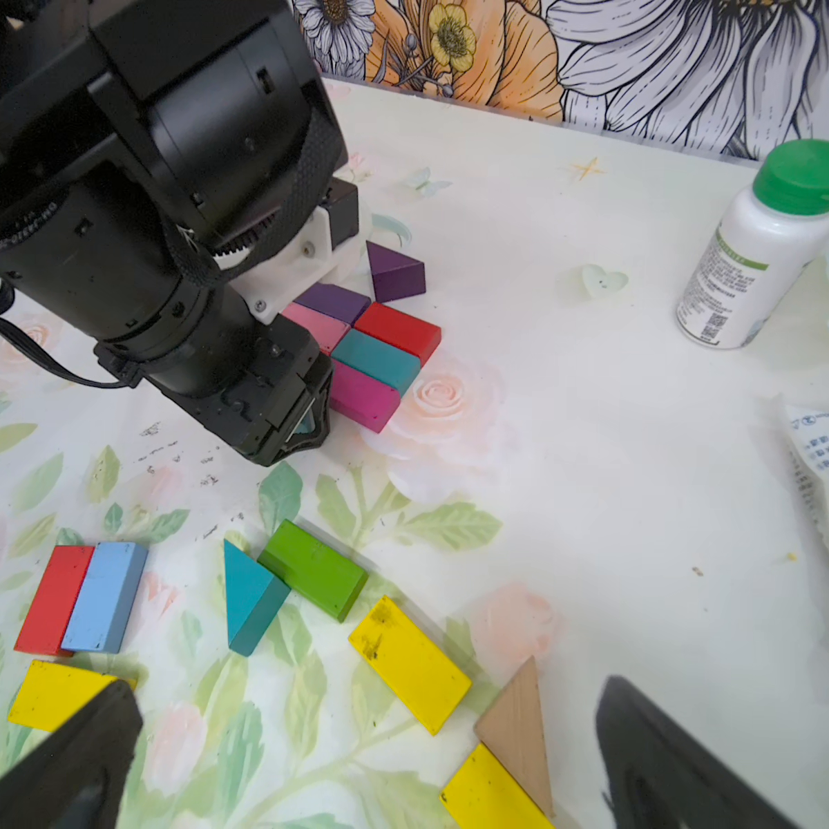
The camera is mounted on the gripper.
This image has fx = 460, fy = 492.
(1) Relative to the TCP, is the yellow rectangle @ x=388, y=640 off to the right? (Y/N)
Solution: Y
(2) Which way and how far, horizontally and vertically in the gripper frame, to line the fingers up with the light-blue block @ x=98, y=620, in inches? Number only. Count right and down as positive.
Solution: (-6.1, 4.8)
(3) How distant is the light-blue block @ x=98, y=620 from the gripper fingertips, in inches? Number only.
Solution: 9.4
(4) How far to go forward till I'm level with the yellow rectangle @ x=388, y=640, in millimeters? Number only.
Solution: 107
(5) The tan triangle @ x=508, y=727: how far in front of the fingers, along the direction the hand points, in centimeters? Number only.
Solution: 6.6
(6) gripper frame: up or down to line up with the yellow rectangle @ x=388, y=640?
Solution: down
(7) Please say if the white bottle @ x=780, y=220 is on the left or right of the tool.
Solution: right
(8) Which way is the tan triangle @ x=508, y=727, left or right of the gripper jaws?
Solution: right
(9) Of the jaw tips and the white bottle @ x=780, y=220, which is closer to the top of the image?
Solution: the white bottle @ x=780, y=220
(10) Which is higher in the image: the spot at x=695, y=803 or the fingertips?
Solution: the fingertips
